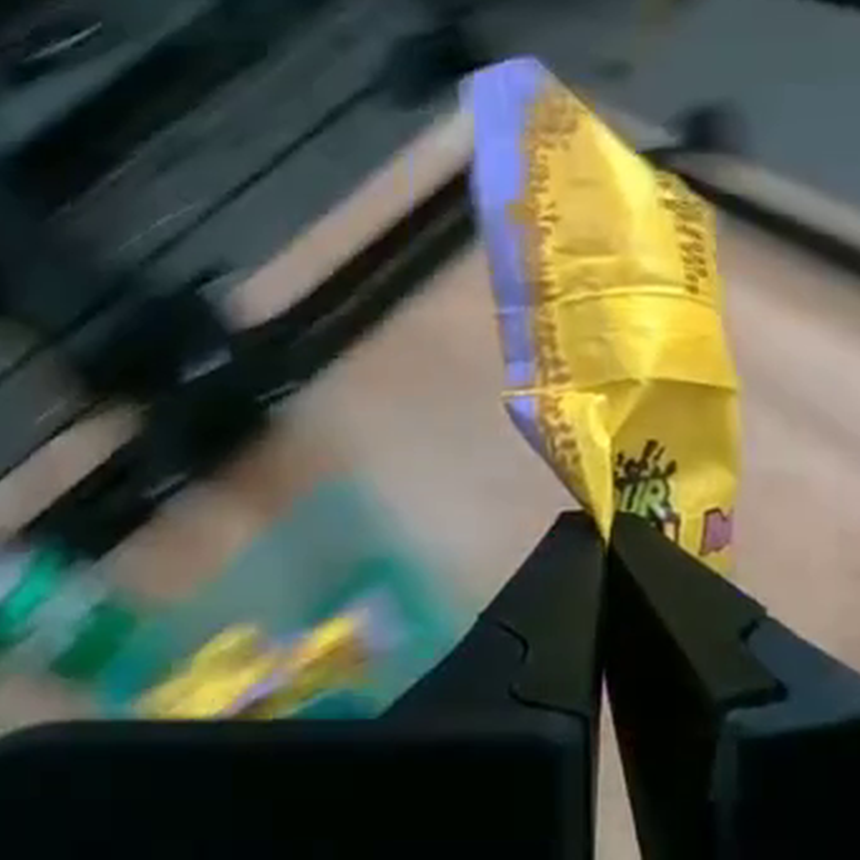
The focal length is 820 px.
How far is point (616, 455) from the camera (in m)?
0.11
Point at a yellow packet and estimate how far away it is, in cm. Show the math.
Position in the image: (619, 331)
Edges: (501, 333), (723, 299)
Apparent size = sqrt((723 - 501)^2 + (333 - 299)^2) = 225 px
True size: about 3.2 cm
Depth = focal length * true size / apparent size = 820 * 3.2 / 225 = 11.7 cm
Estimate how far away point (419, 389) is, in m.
0.59
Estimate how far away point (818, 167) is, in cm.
184.2
